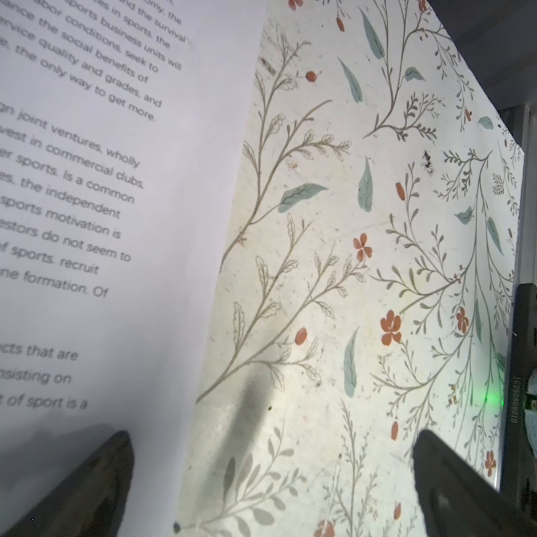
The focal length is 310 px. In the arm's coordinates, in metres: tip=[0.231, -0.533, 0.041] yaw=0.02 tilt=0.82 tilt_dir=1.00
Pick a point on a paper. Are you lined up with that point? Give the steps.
Paper: pixel (39, 128)
Spot straight below the gripper: (231, 428)
Gap right in the picture ≈ -0.069 m
Gap up in the picture ≈ 0.093 m
Picture right, in the arm's axes = (cos(yaw), sin(yaw)) = (cos(0.02), sin(0.02)) = (1.000, 0.020)
Picture up, in the arm's axes = (-sin(yaw), cos(yaw)) = (-0.020, 1.000)
Move = gap right × picture right + gap up × picture up = -0.069 × (1.000, 0.020) + 0.093 × (-0.020, 1.000) = (-0.071, 0.092) m
New position = tip + move = (0.231, -0.533) + (-0.071, 0.092) = (0.160, -0.441) m
Distance to move = √((-0.071)² + 0.092²) = 0.116 m
Lined up (within 0.02 m)? 0.116 ≥ 0.02, so no
